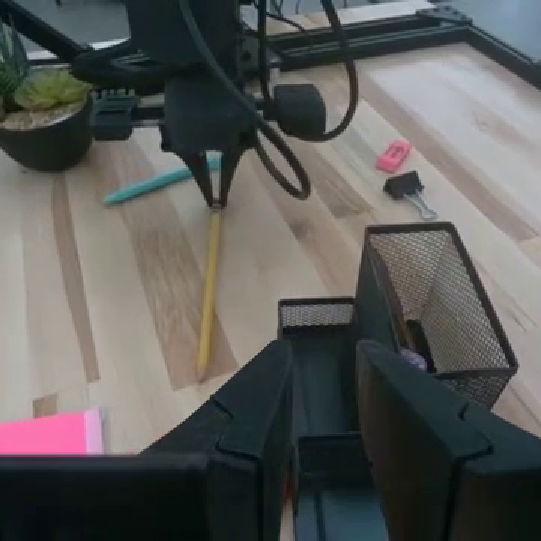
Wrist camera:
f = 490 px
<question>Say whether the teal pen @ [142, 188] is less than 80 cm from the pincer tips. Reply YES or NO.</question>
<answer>YES</answer>
